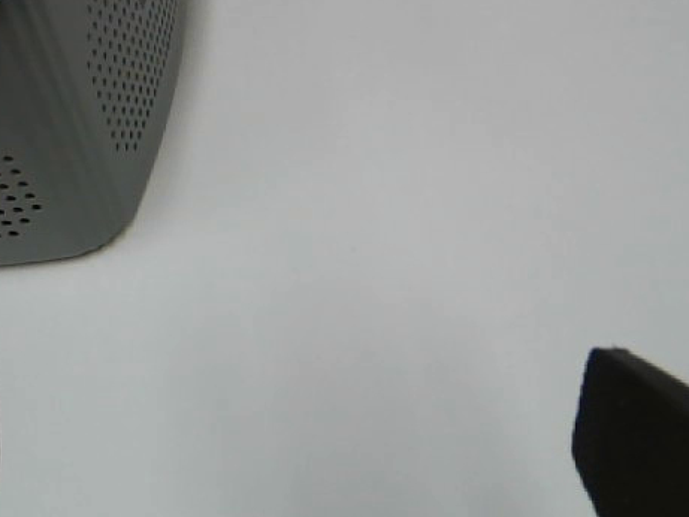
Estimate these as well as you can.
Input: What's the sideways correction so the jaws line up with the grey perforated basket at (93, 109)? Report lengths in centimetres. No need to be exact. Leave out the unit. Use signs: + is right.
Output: -10
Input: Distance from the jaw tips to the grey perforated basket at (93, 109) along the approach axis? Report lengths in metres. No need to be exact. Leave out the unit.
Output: 0.29
